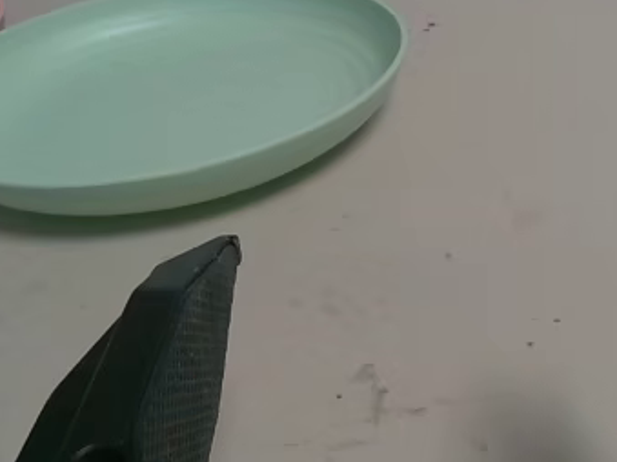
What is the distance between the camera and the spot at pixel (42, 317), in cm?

Roughly 20.7 centimeters from the viewpoint.

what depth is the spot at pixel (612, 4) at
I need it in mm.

Close to 331 millimeters.

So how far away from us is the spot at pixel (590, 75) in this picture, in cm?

Roughly 27.9 centimeters.

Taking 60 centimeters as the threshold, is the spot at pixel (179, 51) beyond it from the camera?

No

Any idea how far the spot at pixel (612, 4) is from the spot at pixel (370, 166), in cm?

Somewhere around 17.4 centimeters.

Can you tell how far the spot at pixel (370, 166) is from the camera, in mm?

It's roughly 248 millimeters from the lens.

